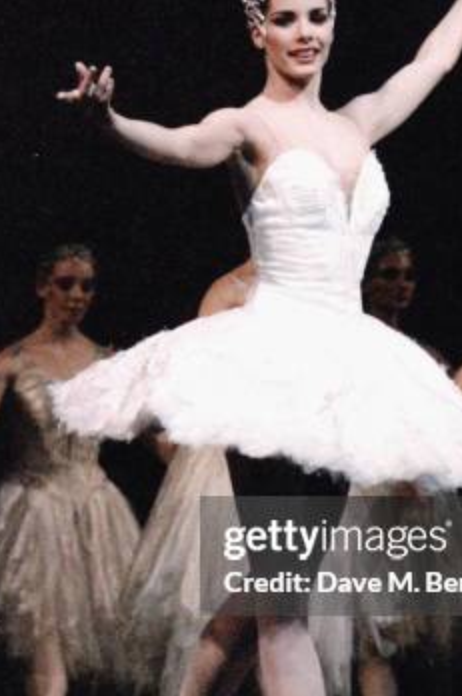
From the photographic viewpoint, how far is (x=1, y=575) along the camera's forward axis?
9.01m

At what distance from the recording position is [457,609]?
8.71 m

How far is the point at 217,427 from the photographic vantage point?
7395 millimetres

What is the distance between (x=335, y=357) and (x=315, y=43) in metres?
0.63

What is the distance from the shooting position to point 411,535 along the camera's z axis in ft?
28.2

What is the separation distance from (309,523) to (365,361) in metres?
0.29

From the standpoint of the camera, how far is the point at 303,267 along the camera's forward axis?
786 centimetres

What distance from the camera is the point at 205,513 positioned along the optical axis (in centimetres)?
856

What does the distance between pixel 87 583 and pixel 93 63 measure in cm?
107

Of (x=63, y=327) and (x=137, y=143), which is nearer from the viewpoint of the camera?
(x=137, y=143)

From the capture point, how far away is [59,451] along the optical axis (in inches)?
362

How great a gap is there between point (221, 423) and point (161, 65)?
1368mm

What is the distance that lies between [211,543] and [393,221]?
0.84 metres

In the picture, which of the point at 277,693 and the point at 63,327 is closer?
the point at 277,693

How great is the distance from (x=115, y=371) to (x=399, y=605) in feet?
3.75

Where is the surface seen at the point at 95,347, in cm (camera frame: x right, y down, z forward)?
(-25, 0, 897)

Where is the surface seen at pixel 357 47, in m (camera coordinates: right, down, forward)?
(0.23, -0.55, 8.69)

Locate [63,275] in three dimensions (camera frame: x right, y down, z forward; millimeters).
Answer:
(-311, -135, 8888)

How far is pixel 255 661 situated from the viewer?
7855 mm

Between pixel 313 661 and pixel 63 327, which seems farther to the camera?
pixel 63 327

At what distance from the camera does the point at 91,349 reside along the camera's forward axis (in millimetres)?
8965
